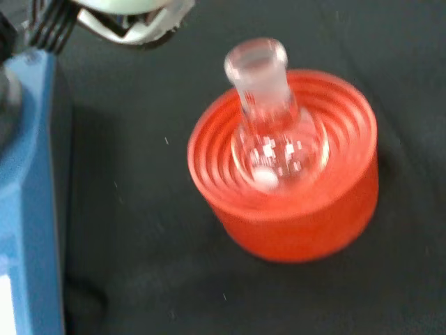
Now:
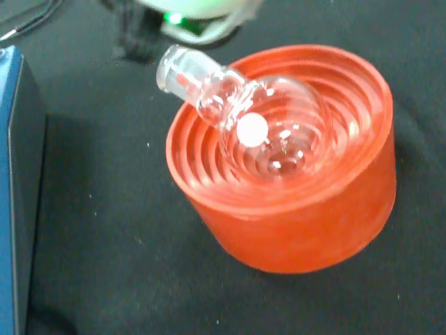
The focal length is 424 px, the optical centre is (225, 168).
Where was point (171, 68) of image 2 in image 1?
moved
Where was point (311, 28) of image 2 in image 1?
[316, 39]
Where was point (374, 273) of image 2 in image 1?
[354, 265]
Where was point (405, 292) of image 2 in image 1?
[377, 281]
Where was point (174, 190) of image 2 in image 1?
[190, 184]
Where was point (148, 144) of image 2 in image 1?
[166, 141]
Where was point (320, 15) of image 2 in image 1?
[325, 26]
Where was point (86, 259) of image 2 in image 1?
[114, 240]
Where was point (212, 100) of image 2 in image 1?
moved
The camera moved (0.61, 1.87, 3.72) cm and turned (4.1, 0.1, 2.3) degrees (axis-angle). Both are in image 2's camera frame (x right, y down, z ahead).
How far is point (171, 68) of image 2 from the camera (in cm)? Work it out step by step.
In image 1: it moved, so can't triangulate
Estimated depth ≈ 19.2 cm
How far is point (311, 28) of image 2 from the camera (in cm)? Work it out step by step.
In image 1: (316, 39)
Lens distortion: small
With the camera's turn undone = (316, 39) rotated by (-4.1, -0.1, -2.3) degrees = (309, 68)
Parallax in y = 68 - 28 = 40 px
Pixels from centre = 68 - 168 = -100 px
Depth = (focal length · move down - pixels from centre · move ahead) / parallax = (424 · 1.87 - (-100) · 3.72) / 40 = (792.88 - (-372)) / 40 = 1164.88 / 40 = 29.1 cm
